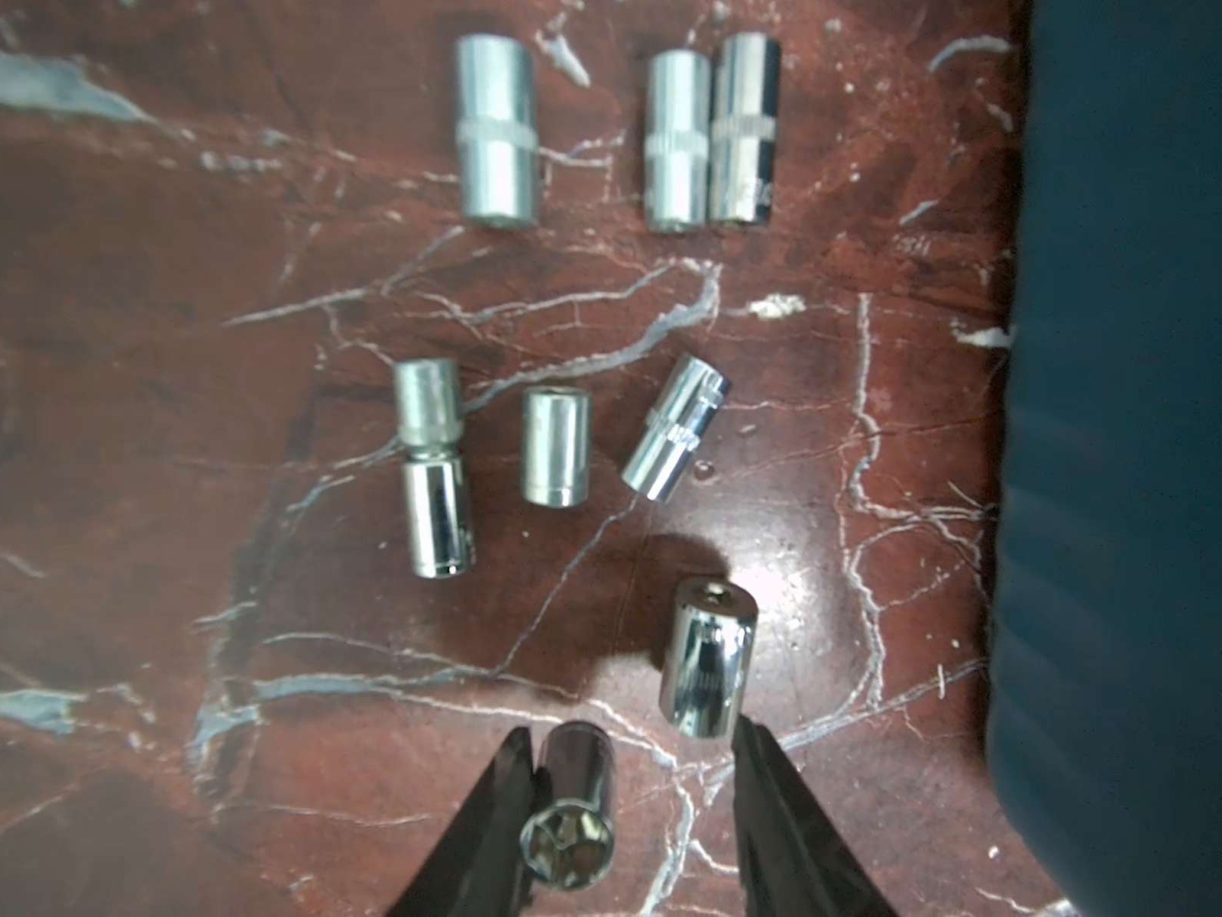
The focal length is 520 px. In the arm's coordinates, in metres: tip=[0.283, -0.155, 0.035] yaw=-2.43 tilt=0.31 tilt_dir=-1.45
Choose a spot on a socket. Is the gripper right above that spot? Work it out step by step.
Socket: pixel (570, 808)
Where the gripper would land: (620, 674)
Error right in the image ≈ -0.013 m
Error up in the image ≈ -0.002 m
Image right, in the arm's axes = (cos(yaw), sin(yaw)) = (cos(-2.43), sin(-2.43)) = (-0.757, -0.653)
Image up, in the arm's axes = (-sin(yaw), cos(yaw)) = (0.653, -0.757)
Move = error right · image right + error up · image up = -0.013 · (-0.757, -0.653) + (-0.002) · (0.653, -0.757) = (0.009, 0.010) m
Goal = tip + move = (0.283, -0.155) + (0.009, 0.010) = (0.292, -0.145) m
Length of the move = √(0.009² + 0.010²) = 0.013 m
Lined up (within 0.02 m)? 0.013 < 0.02, so yes
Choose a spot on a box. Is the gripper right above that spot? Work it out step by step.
Box: pixel (1176, 477)
Where the gripper would land: (620, 674)
Error right in the image ≈ 0.072 m
Error up in the image ≈ 0.051 m
Image right, in the arm's axes = (cos(yaw), sin(yaw)) = (cos(-2.43), sin(-2.43)) = (-0.757, -0.653)
Image up, in the arm's axes = (-sin(yaw), cos(yaw)) = (0.653, -0.757)
Move = error right · image right + error up · image up = 0.072 · (-0.757, -0.653) + 0.051 · (0.653, -0.757) = (-0.021, -0.086) m
Goal = tip + move = (0.283, -0.155) + (-0.021, -0.086) = (0.262, -0.241) m
Length of the move = √((-0.021)² + (-0.086)²) = 0.089 m
Lined up (within 0.02 m)? 0.089 ≥ 0.02, so no
